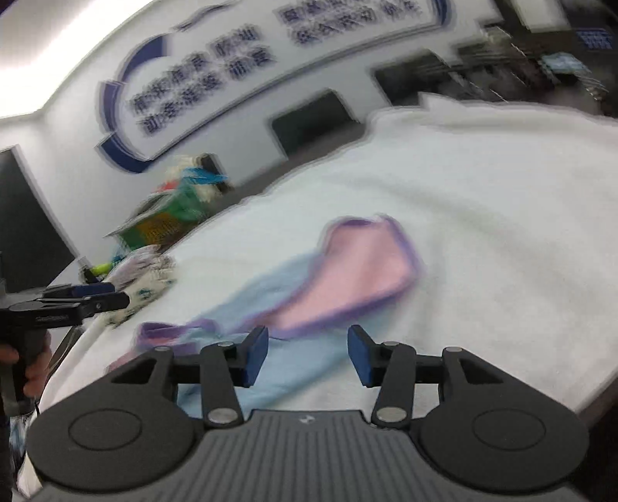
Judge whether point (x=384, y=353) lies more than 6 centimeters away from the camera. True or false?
true
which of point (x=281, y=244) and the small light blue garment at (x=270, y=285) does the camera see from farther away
point (x=281, y=244)
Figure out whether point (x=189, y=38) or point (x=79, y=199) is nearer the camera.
point (x=189, y=38)
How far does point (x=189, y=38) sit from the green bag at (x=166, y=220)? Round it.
235 centimeters
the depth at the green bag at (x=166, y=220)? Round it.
76 centimeters
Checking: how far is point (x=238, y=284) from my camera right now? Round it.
36 centimeters
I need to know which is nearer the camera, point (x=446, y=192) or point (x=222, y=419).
point (x=222, y=419)
